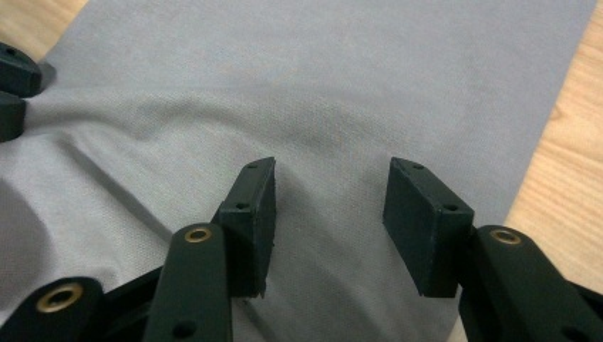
Measured from the camera, point x=448, y=234 is 2.7 inches away.
Point x=150, y=170 lies at roughly 4.0 inches from the camera.
The depth of point x=344, y=130 is 4.7 inches.
Of point x=114, y=83 and point x=110, y=130, the more remote from the camera is point x=114, y=83.
